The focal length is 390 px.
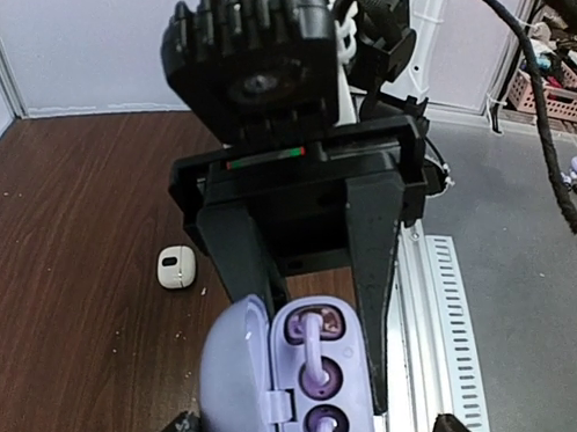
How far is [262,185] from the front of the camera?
0.441 feet

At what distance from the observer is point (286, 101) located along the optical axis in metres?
0.09

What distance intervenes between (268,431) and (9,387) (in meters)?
0.44

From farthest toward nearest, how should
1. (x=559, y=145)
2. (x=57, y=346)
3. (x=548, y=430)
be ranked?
(x=559, y=145) > (x=57, y=346) > (x=548, y=430)

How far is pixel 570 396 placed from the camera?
337 mm

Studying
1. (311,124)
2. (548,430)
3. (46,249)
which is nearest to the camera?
(311,124)

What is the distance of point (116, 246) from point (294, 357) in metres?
0.44

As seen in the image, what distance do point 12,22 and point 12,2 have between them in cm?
4.4

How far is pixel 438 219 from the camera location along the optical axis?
517 millimetres

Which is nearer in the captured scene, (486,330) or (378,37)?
(378,37)

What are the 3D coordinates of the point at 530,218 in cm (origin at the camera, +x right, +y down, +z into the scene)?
(37.0, 0.0, 52.1)

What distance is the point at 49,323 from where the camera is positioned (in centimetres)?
40.2

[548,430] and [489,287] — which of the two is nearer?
[548,430]

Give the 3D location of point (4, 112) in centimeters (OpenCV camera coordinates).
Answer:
(-63.1, -23.3, 69.1)

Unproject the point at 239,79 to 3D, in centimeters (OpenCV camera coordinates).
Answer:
(-1.0, -2.8, 7.7)

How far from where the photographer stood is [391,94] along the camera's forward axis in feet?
1.42

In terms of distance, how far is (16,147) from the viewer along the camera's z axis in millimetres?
631

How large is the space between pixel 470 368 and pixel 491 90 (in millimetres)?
541

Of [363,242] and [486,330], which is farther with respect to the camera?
[486,330]

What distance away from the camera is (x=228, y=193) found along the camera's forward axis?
0.445 feet

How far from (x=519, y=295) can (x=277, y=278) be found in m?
0.42

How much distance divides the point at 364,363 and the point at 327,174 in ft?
0.21

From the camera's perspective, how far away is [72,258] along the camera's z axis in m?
0.47
